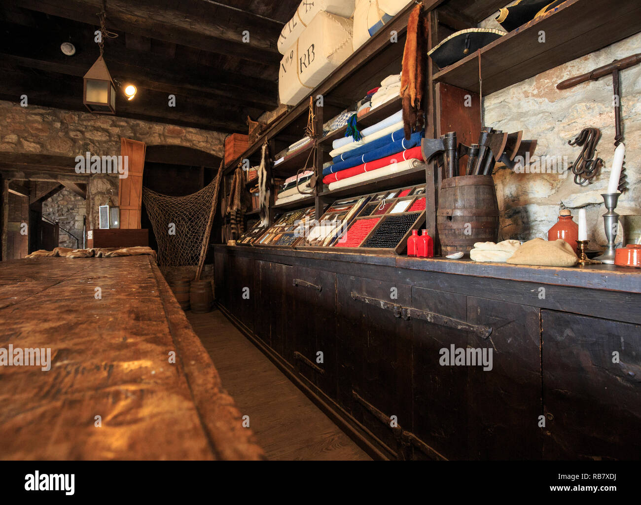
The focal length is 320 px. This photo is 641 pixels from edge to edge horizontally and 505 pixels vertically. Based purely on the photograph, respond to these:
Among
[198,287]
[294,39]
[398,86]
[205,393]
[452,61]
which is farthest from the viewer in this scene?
[198,287]

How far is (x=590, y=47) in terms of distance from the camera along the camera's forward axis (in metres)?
1.43

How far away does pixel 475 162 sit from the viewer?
1552 millimetres

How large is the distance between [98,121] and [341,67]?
4.93 meters

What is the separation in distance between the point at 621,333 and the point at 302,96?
2.97m

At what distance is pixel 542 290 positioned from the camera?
3.48 ft

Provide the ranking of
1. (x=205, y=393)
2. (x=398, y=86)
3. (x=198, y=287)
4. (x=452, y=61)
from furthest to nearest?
1. (x=198, y=287)
2. (x=398, y=86)
3. (x=452, y=61)
4. (x=205, y=393)

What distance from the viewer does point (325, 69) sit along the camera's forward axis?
2.63 metres

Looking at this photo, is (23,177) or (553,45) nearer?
(553,45)

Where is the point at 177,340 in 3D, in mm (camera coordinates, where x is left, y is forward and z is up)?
(267, 603, -165)

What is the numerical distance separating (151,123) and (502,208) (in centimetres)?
615

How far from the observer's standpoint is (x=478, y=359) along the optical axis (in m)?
1.27

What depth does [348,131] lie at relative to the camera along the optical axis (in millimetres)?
2525

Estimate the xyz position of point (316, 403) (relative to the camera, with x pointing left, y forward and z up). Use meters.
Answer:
(0.03, 2.43, -1.14)

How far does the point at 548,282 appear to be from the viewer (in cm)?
102

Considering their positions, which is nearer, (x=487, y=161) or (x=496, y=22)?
(x=487, y=161)

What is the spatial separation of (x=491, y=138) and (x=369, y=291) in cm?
98

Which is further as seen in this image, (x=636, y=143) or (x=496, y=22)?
(x=496, y=22)

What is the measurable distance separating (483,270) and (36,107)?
265 inches

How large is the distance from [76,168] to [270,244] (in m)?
4.09

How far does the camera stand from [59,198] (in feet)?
38.7

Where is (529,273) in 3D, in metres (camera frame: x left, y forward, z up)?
(-0.70, 1.07, -0.07)

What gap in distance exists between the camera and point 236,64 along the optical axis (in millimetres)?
4559
